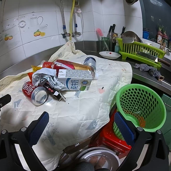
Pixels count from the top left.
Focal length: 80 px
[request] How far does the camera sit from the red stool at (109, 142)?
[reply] Around 15.6in.
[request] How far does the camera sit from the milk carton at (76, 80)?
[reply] Around 9.8in.
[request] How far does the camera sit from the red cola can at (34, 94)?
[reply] Around 8.1in.
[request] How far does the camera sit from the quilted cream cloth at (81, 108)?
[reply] Around 9.3in.
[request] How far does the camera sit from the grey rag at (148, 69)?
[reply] Around 16.2in.
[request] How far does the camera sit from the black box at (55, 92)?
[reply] Around 9.0in.
